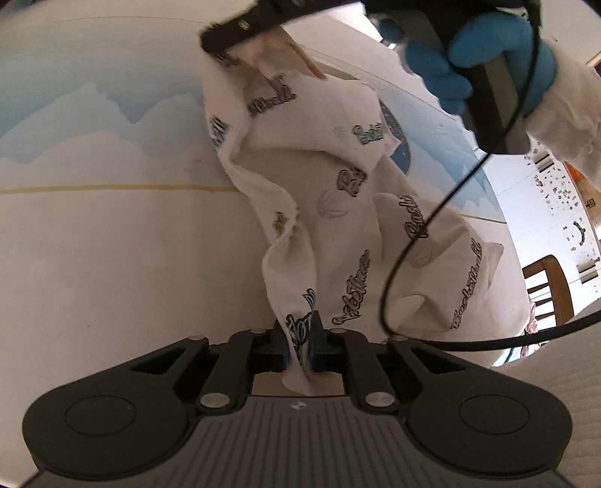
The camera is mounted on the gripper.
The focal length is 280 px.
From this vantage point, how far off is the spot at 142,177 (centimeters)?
17.3 centimeters from the camera.
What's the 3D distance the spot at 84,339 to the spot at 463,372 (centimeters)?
Somewhere around 17.9 centimeters.
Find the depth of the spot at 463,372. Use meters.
The camera is 0.062 meters from the spot at 463,372.
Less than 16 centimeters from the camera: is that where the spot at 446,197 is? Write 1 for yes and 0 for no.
0
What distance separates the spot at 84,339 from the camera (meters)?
It's 0.119 meters away.
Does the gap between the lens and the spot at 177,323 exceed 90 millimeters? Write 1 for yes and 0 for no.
1
